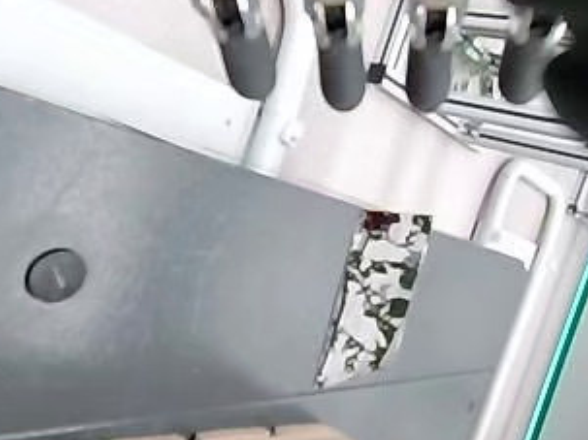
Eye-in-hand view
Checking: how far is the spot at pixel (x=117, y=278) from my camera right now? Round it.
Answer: 29 cm
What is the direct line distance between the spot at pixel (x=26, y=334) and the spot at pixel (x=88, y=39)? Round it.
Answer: 52 cm
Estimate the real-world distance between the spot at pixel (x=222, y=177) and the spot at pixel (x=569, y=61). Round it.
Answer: 27 cm
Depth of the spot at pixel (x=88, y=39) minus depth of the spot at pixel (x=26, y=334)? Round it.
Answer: 45 cm
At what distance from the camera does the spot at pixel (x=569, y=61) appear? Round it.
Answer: 6 cm
